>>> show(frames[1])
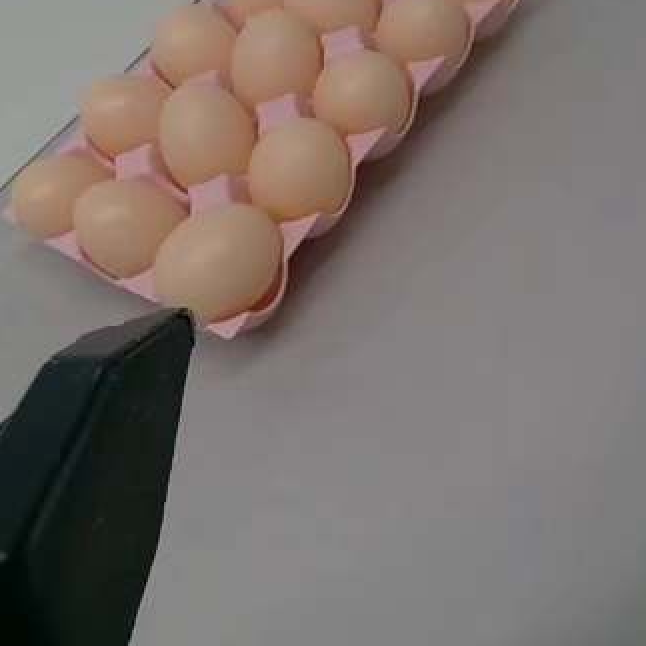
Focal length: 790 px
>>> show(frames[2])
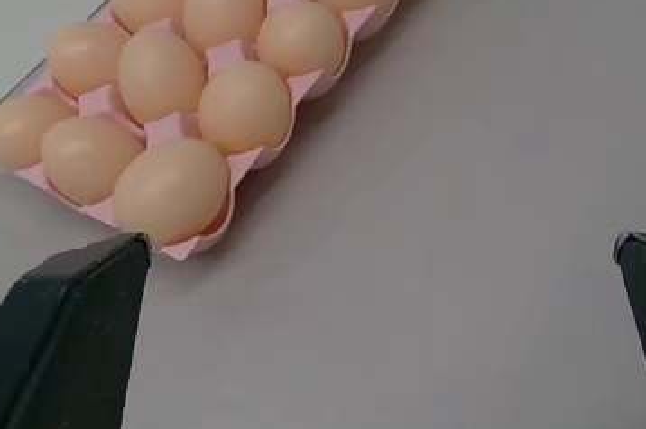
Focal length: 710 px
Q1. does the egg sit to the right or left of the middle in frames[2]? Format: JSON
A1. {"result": "left"}

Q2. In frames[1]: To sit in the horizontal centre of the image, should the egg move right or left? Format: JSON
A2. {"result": "right"}

